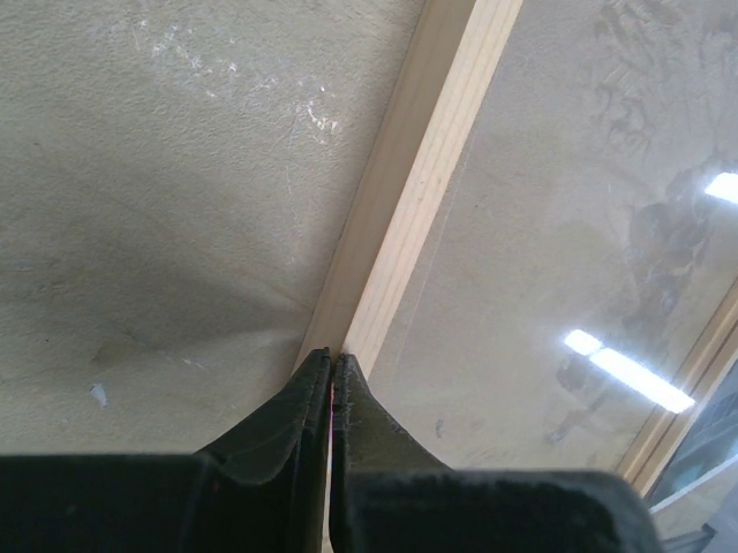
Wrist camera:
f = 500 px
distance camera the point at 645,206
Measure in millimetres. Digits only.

236

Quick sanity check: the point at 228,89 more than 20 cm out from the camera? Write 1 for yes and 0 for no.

0

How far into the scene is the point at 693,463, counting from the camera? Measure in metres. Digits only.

0.484

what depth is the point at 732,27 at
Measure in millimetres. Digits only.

209

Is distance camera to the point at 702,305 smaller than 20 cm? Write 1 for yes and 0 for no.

0

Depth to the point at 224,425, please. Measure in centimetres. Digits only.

16.1

